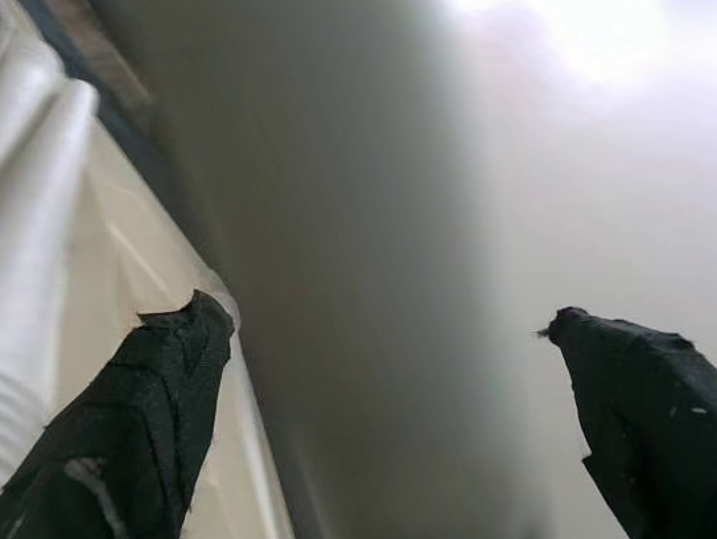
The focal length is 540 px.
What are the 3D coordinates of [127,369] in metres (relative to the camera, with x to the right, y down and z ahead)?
(-0.031, 0.013, 0.073)

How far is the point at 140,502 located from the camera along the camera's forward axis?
6.7 centimetres

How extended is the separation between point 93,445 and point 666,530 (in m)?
0.072

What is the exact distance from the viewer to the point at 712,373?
0.071 metres

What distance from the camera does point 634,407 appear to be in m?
0.078

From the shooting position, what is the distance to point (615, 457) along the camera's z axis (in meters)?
0.082

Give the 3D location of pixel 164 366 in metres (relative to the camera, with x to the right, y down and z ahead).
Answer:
(-0.026, 0.013, 0.075)

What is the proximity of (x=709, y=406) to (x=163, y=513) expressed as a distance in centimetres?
7.0

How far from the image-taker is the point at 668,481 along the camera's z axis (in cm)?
7.1

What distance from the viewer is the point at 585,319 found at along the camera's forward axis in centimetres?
9.6

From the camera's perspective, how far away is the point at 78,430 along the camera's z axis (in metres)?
0.063

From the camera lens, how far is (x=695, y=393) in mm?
68

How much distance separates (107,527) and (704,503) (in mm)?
71

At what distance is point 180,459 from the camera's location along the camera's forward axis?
3.02 inches

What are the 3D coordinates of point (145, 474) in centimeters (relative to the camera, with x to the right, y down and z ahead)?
(-2.6, 2.5, 6.8)
